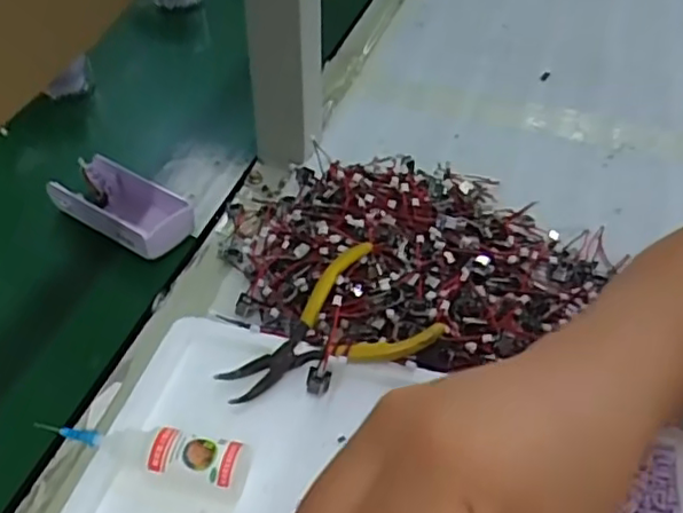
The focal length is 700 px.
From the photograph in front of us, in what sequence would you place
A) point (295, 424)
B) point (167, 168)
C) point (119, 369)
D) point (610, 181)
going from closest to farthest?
1. point (295, 424)
2. point (119, 369)
3. point (610, 181)
4. point (167, 168)

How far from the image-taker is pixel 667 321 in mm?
280

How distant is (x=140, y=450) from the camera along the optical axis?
1.071 ft

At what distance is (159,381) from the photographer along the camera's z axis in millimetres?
360

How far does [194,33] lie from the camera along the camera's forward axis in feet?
2.54

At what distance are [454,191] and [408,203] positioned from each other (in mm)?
29

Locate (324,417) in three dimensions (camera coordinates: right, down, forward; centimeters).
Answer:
(-0.8, 8.2, 35.5)

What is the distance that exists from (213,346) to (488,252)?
0.17 m

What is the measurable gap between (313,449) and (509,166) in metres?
0.28

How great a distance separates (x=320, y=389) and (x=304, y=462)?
0.04 m

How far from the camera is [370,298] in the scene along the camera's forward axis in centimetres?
39.6

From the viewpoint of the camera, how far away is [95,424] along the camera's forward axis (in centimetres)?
37.8

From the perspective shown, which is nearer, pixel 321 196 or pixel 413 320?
pixel 413 320

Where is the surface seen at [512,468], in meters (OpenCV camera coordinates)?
(0.047, 0.058, 0.192)

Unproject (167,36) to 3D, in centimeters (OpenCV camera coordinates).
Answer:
(-18.8, -23.9, 75.8)

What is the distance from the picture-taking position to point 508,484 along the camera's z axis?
0.19 m

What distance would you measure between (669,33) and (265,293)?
0.88 m

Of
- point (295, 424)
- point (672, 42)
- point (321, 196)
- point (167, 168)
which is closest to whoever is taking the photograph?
point (295, 424)

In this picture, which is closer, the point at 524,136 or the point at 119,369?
the point at 119,369

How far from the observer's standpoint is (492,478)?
0.19 meters

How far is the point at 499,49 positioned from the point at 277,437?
0.78 metres

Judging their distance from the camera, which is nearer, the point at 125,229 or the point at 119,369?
the point at 119,369

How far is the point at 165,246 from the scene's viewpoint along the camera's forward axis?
1.525ft
